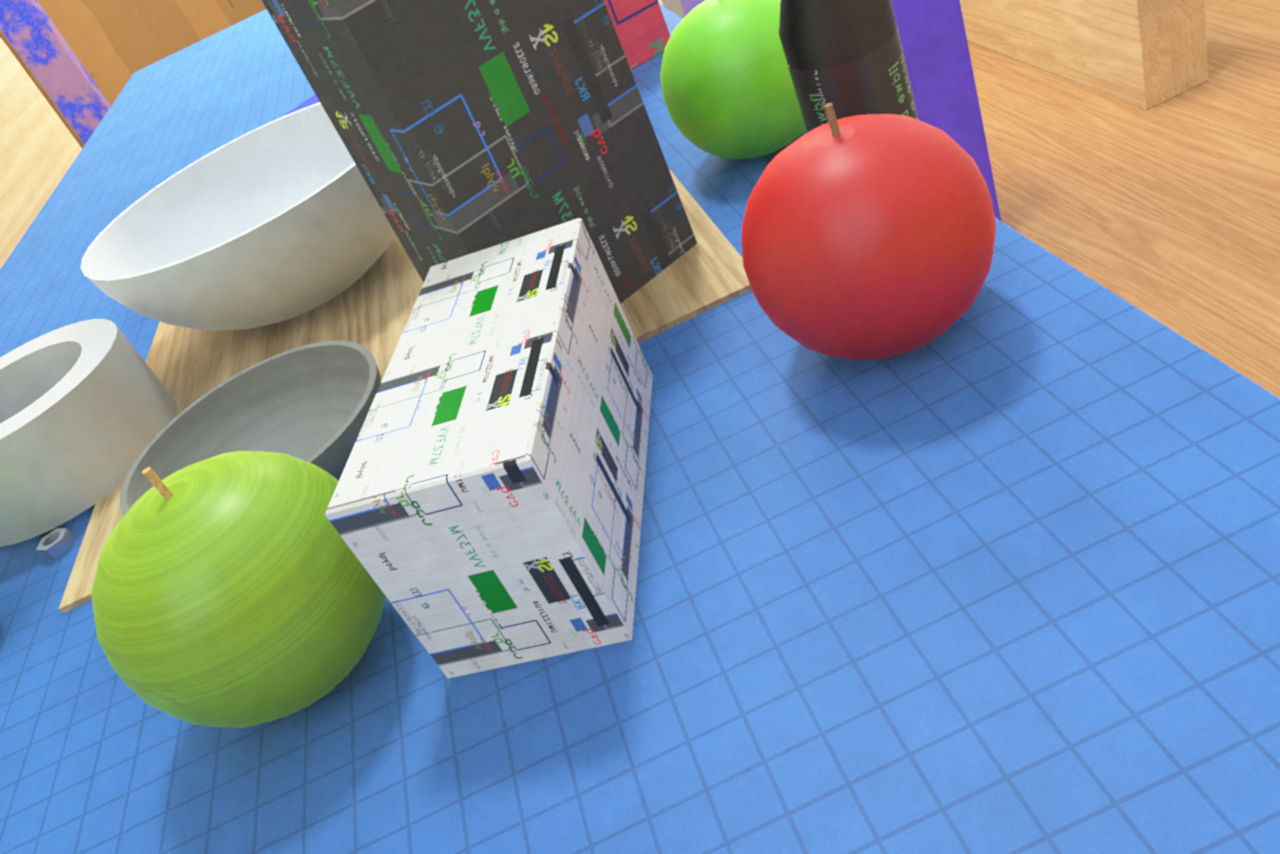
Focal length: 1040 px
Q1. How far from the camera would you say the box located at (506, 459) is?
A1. I'd estimate 0.256 m.

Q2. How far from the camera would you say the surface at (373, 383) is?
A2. I'd estimate 0.401 m.

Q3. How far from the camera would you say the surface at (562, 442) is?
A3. I'd estimate 0.279 m.

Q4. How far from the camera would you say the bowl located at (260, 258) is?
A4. I'd estimate 0.491 m.

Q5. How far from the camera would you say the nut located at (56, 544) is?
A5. I'd estimate 0.454 m.

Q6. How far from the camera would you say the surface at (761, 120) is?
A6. I'd estimate 0.470 m.

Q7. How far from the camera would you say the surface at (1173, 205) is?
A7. 1.820 m from the camera.

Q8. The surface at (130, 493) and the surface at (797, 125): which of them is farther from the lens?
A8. The surface at (797, 125) is further away.

